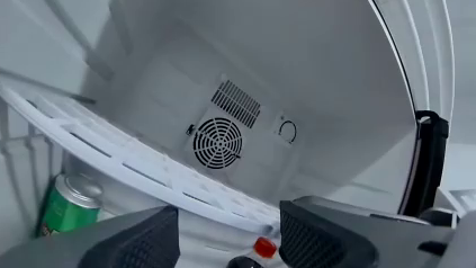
**Question:** In this image, is the round fan grille narrower than 6 cm?
A. Yes
B. No
**Answer:** B. No

**Question:** Give me the range from the camera to the round fan grille.
A. 13 cm
B. 25 cm
**Answer:** B. 25 cm

